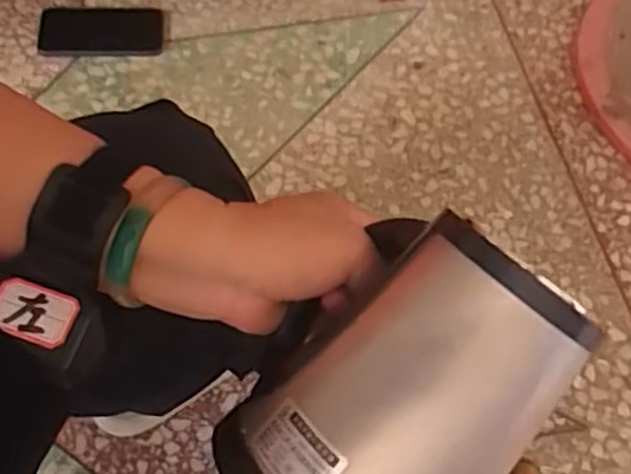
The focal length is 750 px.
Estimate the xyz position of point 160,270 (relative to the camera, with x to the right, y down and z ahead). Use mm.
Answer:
(-70, 15, 334)

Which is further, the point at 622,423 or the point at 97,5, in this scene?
the point at 97,5

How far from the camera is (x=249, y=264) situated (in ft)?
1.086

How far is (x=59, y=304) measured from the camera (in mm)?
317

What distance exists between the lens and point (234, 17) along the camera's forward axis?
39.69 inches

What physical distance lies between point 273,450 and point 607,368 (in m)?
0.630

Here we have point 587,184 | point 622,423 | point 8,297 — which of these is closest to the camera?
point 8,297

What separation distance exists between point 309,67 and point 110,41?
0.263 m

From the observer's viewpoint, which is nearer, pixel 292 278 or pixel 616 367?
pixel 292 278

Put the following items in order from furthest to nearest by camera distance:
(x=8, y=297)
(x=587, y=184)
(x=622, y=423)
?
(x=587, y=184), (x=622, y=423), (x=8, y=297)

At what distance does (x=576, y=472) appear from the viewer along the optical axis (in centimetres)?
77.2

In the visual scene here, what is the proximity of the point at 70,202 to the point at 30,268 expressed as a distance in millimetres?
37

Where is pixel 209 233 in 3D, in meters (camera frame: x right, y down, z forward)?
(-0.047, -0.002, 0.330)

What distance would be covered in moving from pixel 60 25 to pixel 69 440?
0.538 metres

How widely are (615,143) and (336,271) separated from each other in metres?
0.729

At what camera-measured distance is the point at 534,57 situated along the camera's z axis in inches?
40.18

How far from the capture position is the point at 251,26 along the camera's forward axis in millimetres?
1002

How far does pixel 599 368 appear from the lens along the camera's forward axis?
0.837m

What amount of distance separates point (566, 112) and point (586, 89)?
0.131 ft

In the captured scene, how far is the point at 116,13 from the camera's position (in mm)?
974

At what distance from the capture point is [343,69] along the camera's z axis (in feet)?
3.239

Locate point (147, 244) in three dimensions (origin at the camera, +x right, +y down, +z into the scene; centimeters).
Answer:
(-7.5, 0.3, 33.0)
